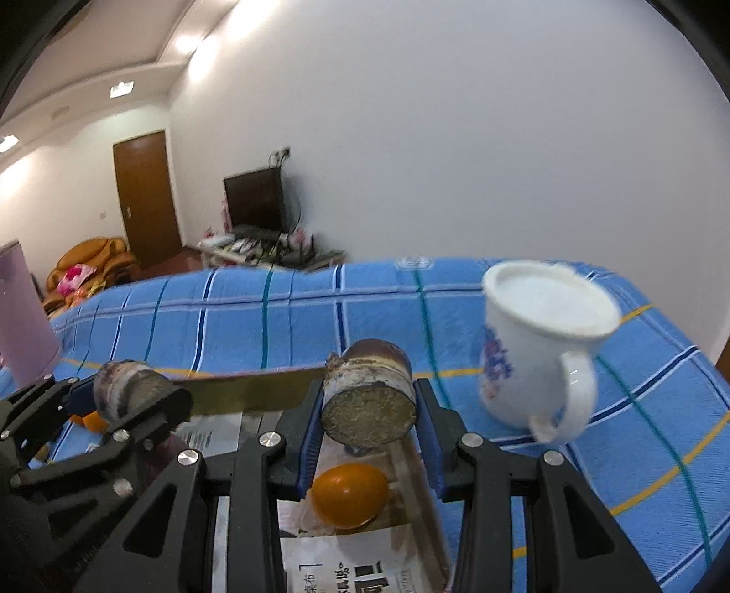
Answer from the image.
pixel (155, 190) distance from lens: 299.9 centimetres
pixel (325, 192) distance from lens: 147.1 centimetres
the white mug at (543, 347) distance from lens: 13.0 centimetres
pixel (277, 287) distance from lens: 27.2 centimetres
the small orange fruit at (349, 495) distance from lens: 11.5 centimetres
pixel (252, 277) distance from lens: 28.5 centimetres
